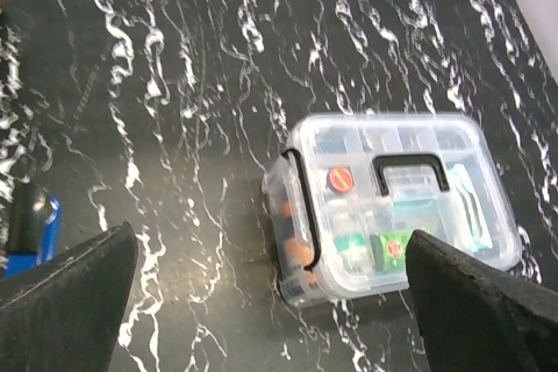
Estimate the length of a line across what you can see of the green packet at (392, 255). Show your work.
Real size ≈ 3.3 cm
Opposite edges: (391, 233), (394, 270)
Size in pixels = √((394 - 391)² + (270 - 233)²) = 37 px
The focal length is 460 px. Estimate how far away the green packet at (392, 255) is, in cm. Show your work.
Distance from the camera = focal length × real size / size in pixels = 460 × 3.3 / 37 = 41.0 cm
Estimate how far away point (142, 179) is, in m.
0.48
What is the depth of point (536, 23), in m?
0.82
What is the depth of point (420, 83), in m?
0.67
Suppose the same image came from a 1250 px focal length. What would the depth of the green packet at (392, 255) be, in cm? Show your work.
Distance from the camera = focal length × real size / size in pixels = 1250 × 3.3 / 37 = 111.5 cm
